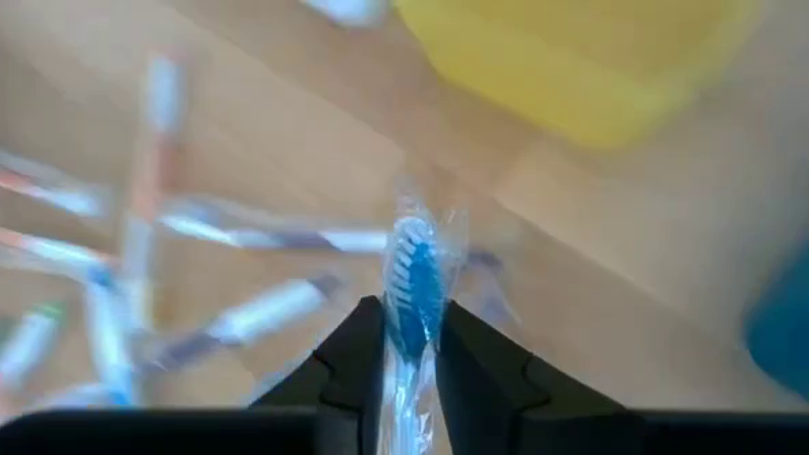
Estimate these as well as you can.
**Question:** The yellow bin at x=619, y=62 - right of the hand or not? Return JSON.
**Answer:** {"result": true}

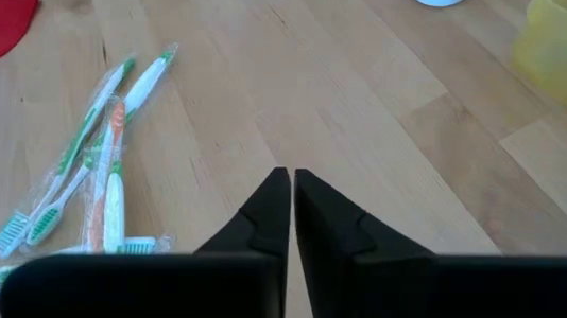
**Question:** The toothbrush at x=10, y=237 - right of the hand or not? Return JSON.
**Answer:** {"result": false}

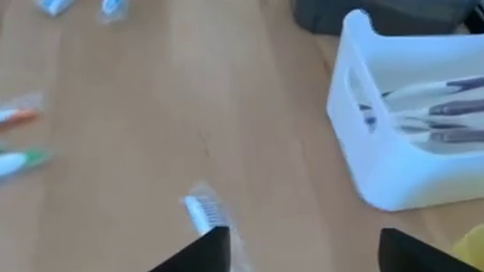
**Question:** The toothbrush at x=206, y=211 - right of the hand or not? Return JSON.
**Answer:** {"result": false}

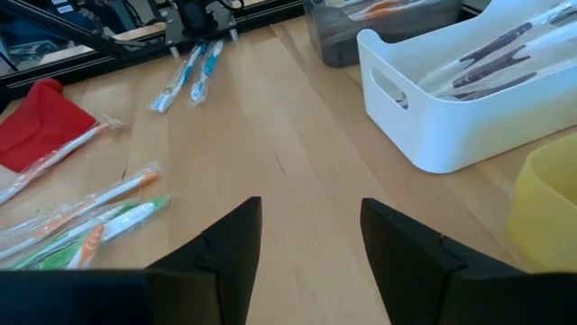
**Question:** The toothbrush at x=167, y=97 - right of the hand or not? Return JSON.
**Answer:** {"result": false}

